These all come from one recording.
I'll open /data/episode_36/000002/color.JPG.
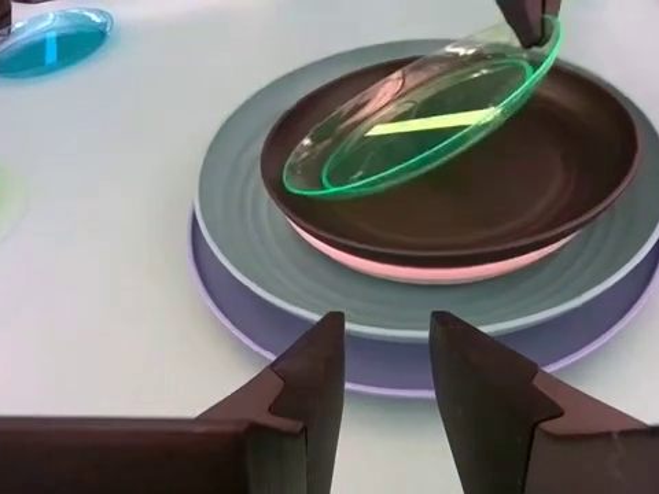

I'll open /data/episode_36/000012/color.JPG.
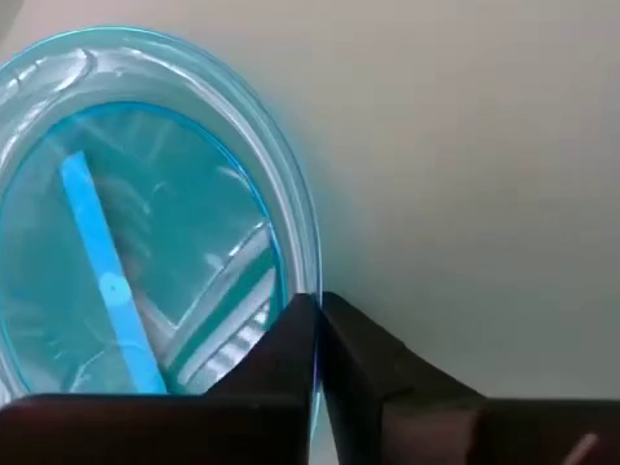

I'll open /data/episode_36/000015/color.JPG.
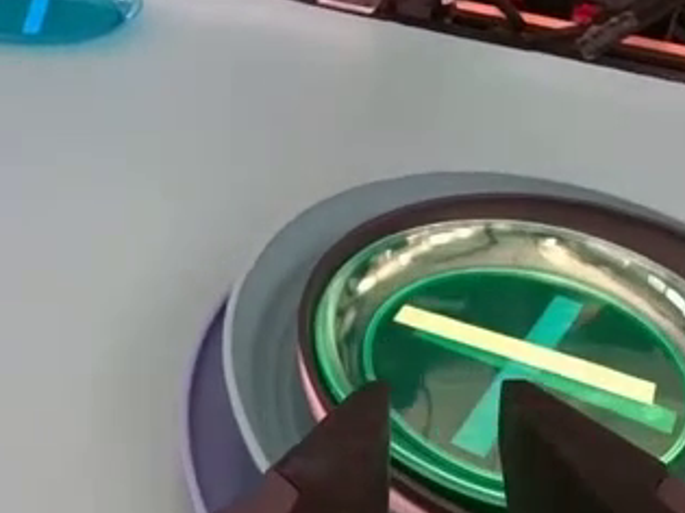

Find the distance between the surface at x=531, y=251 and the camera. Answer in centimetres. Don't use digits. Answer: Thirty centimetres.
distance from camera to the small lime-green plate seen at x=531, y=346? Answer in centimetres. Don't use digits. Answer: Twenty-six centimetres.
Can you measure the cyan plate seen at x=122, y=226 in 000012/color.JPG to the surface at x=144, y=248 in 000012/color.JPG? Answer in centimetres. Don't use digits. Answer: One centimetre.
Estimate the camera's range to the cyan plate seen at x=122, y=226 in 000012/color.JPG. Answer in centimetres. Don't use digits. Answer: Thirteen centimetres.
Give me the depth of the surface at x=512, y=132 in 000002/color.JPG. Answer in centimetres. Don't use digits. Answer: Twenty-six centimetres.
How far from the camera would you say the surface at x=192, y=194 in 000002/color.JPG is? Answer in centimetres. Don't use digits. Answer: Thirty-one centimetres.
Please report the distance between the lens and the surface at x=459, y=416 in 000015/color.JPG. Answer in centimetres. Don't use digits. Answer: Twenty-three centimetres.
